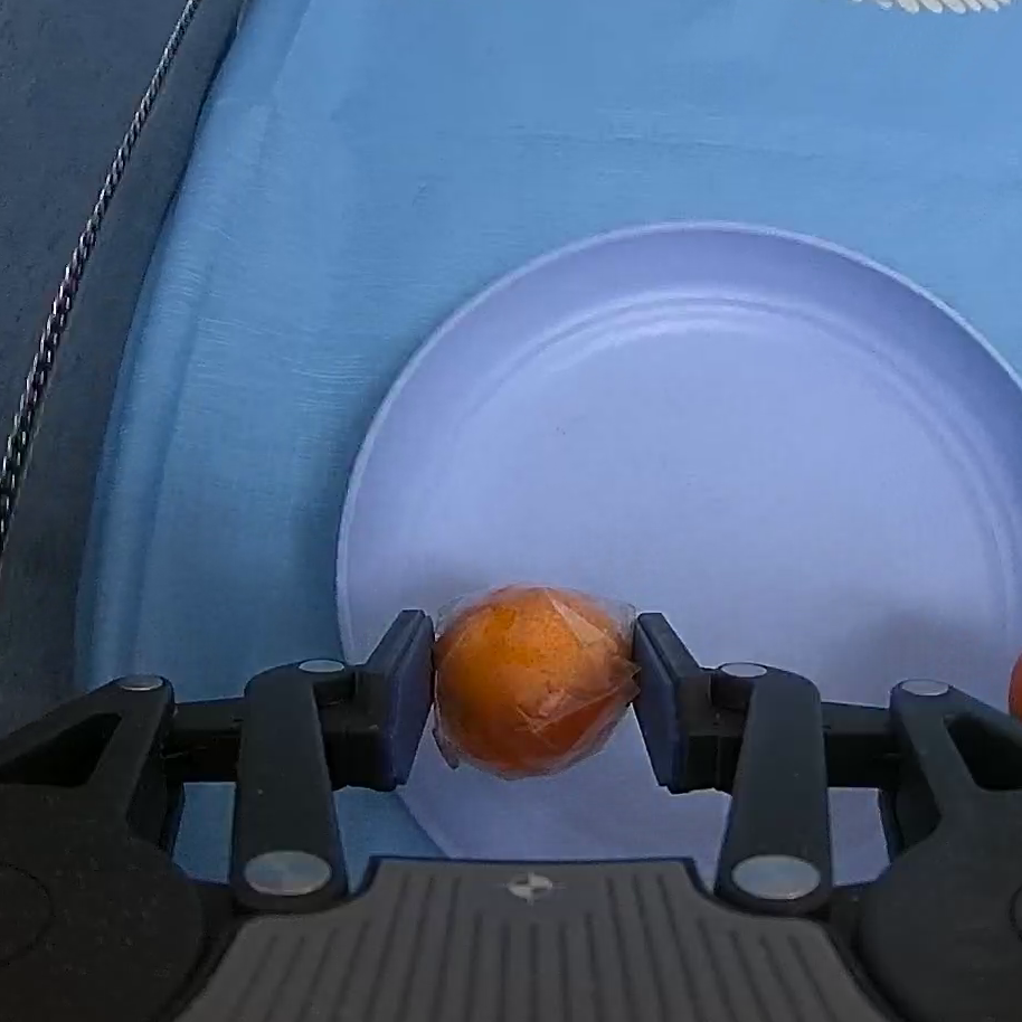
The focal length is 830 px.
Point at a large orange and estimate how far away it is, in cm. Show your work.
Position in the image: (533, 669)
Edges: (533, 587), (533, 774)
Size in the image = 774 - 587 = 187 px
Physical size ≈ 3.2 cm
Distance = focal length · physical size / size in the image = 830 · 3.2 / 187 = 14.2 cm
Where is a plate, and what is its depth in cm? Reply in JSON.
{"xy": [750, 436], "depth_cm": 22.7}
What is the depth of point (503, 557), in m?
0.208
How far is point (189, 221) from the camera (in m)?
0.246
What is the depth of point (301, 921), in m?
0.053
